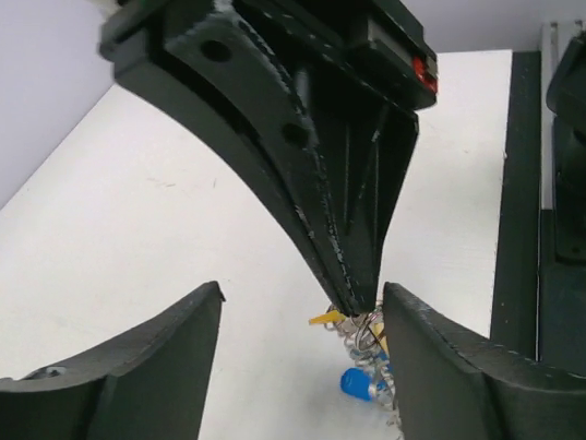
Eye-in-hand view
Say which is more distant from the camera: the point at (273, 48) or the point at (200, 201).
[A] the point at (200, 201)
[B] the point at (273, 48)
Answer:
[A]
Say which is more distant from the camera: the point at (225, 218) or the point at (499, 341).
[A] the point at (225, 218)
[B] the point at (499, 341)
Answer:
[A]
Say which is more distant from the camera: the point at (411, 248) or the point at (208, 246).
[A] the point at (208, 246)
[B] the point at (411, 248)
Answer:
[A]
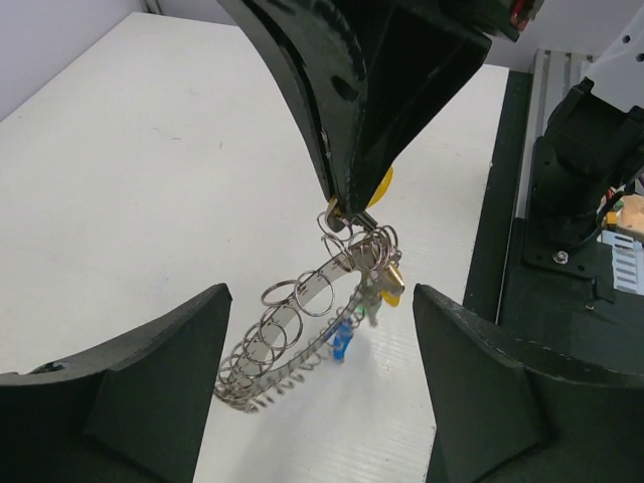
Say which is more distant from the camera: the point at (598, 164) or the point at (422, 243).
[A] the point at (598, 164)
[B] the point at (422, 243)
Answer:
[B]
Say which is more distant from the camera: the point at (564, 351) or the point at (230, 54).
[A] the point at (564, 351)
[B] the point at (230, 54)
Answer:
[B]
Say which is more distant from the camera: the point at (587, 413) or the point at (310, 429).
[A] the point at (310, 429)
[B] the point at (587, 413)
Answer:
[A]
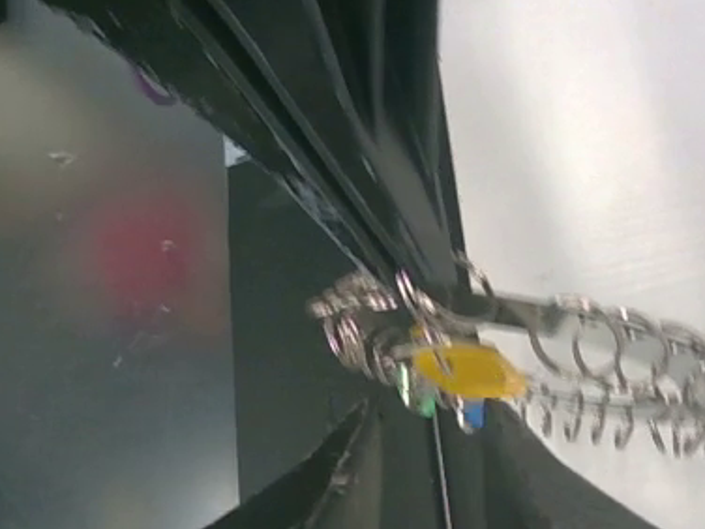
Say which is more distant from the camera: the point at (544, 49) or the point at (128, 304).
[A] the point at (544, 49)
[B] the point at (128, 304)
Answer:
[B]
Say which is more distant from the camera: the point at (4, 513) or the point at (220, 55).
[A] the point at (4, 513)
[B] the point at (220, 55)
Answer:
[A]
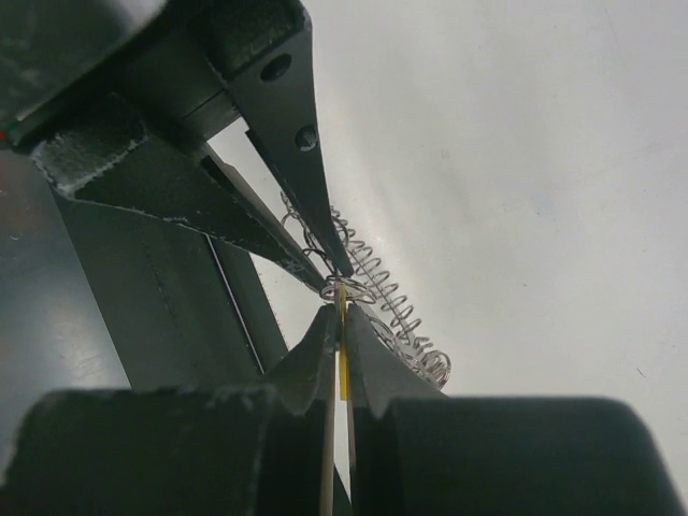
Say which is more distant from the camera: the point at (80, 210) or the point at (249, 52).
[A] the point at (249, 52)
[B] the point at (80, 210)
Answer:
[B]
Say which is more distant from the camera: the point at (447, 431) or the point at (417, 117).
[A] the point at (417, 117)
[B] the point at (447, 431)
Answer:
[A]
